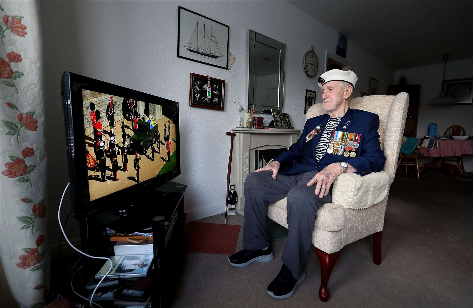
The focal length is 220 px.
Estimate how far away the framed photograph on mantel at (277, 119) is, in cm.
253.5
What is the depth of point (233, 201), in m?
2.162
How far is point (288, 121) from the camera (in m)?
2.697
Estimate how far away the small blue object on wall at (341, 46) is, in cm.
345.3
